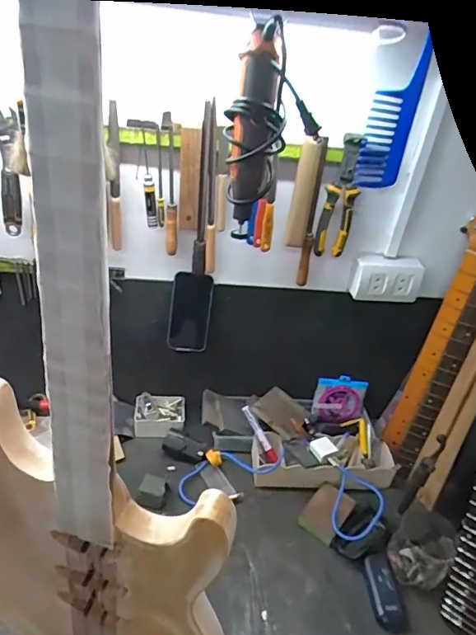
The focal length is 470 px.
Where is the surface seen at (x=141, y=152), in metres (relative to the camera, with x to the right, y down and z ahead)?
(-0.152, -0.259, 0.732)

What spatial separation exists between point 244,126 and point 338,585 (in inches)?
28.39

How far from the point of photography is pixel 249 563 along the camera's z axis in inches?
30.95

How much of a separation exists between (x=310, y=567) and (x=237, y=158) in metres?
0.677

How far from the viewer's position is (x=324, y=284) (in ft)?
2.985

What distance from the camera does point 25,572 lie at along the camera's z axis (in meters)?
0.532

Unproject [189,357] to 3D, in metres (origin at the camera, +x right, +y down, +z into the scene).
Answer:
(-0.102, 0.085, 0.990)

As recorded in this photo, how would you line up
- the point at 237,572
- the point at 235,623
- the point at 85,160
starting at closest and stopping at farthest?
the point at 85,160
the point at 235,623
the point at 237,572

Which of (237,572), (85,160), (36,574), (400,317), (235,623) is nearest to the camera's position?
(85,160)

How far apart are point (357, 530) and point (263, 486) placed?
187 mm

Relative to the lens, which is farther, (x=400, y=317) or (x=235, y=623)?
(x=400, y=317)

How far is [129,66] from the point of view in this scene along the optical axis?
0.595 metres

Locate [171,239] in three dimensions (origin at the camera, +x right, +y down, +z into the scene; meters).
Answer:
(-0.116, -0.136, 0.815)

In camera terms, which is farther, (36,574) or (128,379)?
(128,379)

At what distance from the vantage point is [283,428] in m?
0.940

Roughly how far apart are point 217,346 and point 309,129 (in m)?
0.526

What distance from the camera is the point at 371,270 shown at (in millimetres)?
853

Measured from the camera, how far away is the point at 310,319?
966mm

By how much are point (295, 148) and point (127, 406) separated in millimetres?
629

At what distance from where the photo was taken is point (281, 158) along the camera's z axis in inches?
28.38

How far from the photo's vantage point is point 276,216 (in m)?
0.794

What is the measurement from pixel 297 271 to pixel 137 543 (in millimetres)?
554
